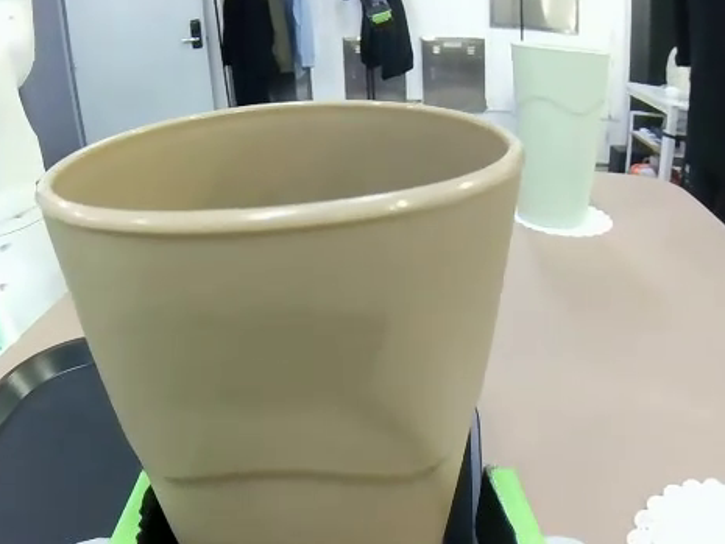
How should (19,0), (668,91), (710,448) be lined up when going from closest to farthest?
(710,448)
(19,0)
(668,91)

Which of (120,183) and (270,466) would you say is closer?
(270,466)

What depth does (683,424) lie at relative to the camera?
25.1 cm

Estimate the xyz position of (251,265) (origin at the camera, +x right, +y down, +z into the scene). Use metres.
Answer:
(-0.012, -0.001, 0.061)

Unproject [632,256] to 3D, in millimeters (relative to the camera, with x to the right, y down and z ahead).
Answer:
(221, -16, 430)

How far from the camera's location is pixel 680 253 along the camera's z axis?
1.430ft

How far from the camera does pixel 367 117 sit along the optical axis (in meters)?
0.124

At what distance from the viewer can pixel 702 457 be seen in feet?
0.750

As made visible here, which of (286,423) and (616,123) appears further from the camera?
(616,123)

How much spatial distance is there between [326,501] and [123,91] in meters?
4.248

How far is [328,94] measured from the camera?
3.686m

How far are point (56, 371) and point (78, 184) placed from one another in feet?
0.848

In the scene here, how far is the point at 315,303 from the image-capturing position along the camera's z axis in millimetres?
65

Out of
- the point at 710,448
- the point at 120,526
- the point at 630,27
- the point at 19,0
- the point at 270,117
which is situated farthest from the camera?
the point at 630,27

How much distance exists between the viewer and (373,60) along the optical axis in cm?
344.2

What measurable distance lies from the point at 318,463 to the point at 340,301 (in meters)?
0.029

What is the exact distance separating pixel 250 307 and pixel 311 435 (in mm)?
23

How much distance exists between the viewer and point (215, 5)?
3467 millimetres

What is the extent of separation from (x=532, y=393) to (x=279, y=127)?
0.693ft

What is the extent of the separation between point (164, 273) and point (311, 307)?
1.7cm

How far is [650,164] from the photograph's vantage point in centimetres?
269.4

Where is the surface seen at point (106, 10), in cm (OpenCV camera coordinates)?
(-177.2, -191.5, 346.8)
